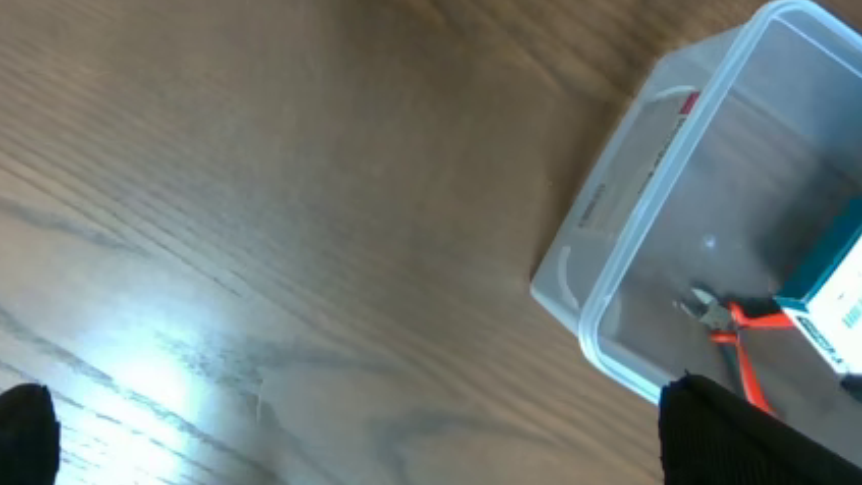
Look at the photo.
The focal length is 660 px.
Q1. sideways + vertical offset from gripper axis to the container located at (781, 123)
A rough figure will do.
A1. right: 24 cm, down: 7 cm

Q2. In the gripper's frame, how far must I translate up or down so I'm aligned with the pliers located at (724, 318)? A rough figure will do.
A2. down: 18 cm

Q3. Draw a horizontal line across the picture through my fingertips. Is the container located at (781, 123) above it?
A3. yep

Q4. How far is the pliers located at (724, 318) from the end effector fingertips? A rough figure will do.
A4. 36 cm

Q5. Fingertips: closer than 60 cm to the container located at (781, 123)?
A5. yep

